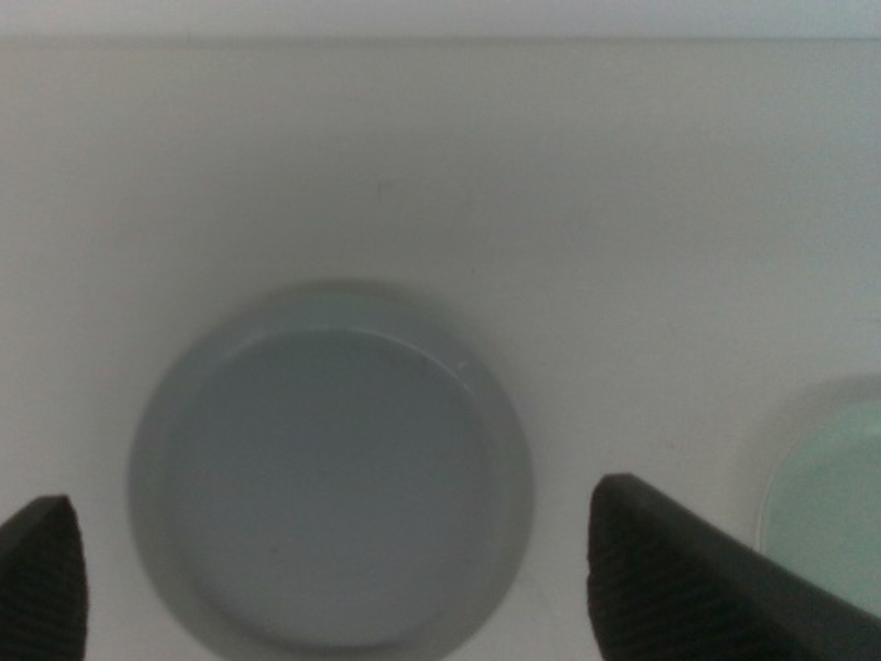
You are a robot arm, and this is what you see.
### what's the side-to-side gap from the fingers to the mint bowl seen at <843, 496>
[millimetres]
The lateral move that lines the hand up with the mint bowl seen at <843, 496> is 244 millimetres to the right.

### Camera distance of the mint bowl seen at <843, 496> in millimetres?
The distance between the lens and the mint bowl seen at <843, 496> is 395 millimetres.

